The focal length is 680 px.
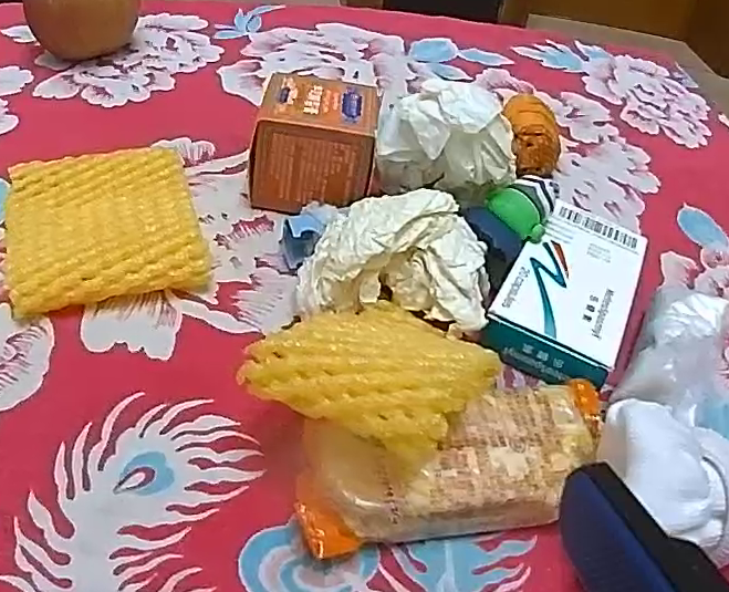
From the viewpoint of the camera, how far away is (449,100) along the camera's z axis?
0.813 ft

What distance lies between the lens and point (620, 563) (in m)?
0.092

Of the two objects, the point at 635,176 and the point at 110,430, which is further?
the point at 635,176

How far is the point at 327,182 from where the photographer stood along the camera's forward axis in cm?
27.2

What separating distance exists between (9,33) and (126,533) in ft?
1.189

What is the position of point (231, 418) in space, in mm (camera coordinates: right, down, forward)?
(-41, 39, 210)

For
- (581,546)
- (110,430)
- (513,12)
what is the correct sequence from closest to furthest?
(581,546)
(110,430)
(513,12)

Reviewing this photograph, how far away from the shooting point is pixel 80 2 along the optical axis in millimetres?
329

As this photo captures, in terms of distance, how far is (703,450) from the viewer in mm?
180

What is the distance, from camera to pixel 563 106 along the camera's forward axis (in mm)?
406

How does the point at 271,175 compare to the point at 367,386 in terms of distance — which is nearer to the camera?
the point at 367,386

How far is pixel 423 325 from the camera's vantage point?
223mm

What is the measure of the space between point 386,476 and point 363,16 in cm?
37.3

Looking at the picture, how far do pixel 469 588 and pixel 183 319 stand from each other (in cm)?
13.3

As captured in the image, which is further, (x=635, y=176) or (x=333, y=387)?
(x=635, y=176)

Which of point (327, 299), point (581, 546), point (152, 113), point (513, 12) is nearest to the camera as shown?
point (581, 546)

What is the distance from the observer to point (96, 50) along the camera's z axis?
355mm

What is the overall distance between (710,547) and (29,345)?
0.227m

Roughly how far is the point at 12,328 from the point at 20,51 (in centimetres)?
24.0

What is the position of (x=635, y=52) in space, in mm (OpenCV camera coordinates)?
(229, -197, 508)

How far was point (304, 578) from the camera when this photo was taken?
17.6 centimetres

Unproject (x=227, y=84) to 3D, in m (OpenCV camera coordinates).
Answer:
(-0.075, -0.118, 0.362)

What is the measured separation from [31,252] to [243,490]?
11.6cm
